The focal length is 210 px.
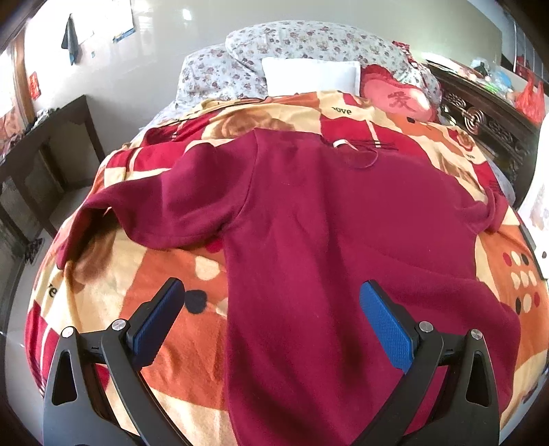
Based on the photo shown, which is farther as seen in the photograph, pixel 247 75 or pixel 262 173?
pixel 247 75

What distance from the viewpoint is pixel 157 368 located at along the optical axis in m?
0.15

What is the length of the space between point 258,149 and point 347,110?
0.35 m

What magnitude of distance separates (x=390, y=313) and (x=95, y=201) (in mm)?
300

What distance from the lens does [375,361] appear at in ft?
0.48

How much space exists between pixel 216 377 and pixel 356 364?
0.420ft

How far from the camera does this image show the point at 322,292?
189mm

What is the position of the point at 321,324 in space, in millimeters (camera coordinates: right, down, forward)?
(46, 92, 174)

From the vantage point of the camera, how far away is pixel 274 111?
1.364 feet

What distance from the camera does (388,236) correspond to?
22.7cm

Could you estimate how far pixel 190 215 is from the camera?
238 millimetres

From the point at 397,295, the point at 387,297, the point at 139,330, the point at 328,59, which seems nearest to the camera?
the point at 139,330

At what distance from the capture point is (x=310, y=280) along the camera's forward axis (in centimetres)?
19.8

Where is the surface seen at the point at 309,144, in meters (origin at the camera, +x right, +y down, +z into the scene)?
(0.058, -0.123, 0.305)

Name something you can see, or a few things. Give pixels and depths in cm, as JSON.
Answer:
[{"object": "patterned orange blanket", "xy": [191, 349], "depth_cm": 17.0}, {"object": "dark-red fleece sweatshirt", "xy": [336, 240], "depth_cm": 23.3}]

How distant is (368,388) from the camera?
0.13 metres

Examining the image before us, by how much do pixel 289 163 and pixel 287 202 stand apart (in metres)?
0.06

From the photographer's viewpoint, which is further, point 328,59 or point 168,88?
point 168,88
